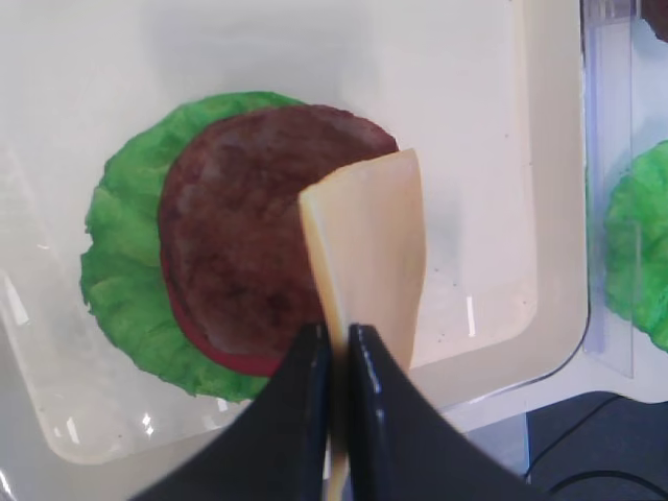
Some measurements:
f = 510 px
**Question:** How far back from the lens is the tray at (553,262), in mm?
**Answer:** About 247 mm from the camera.

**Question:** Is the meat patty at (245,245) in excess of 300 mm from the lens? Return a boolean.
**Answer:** False

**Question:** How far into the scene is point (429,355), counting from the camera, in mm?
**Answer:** Roughly 247 mm.

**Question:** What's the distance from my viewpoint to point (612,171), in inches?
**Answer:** Somewhere near 9.8 in.

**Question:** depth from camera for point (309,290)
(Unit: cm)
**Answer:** The depth is 17.8 cm.

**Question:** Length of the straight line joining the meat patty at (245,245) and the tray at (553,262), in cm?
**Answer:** About 15.6 cm apart.

